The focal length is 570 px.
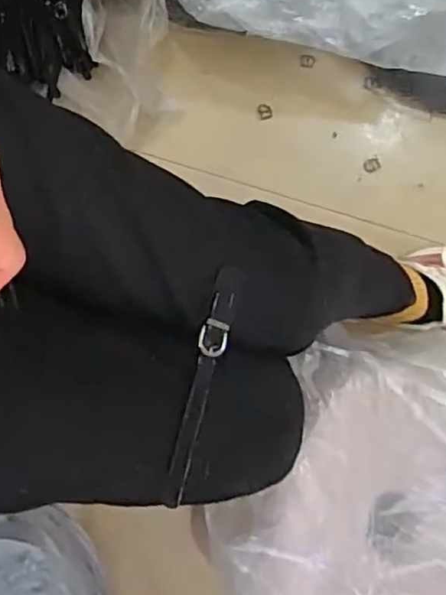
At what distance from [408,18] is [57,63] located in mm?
425

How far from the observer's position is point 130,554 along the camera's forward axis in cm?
77.0

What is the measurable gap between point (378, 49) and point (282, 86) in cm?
16.1

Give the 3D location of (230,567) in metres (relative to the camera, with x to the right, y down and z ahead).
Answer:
(-0.003, 0.216, 0.589)

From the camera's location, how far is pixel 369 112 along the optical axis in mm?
807

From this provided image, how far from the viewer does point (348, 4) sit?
0.616 metres

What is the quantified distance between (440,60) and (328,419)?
0.427 metres

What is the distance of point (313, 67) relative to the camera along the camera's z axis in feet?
2.567

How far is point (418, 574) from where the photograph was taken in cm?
62.2

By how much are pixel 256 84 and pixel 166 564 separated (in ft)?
1.973

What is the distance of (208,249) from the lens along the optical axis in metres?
0.390

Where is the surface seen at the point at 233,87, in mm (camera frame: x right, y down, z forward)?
(18, -293, 754)

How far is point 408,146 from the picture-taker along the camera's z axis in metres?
0.825

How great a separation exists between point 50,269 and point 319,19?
45.2 cm

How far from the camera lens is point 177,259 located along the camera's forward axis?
1.262 feet

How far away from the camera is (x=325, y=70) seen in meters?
0.789

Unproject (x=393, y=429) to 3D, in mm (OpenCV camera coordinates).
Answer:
(147, 103, 611)

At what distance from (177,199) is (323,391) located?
0.927 ft
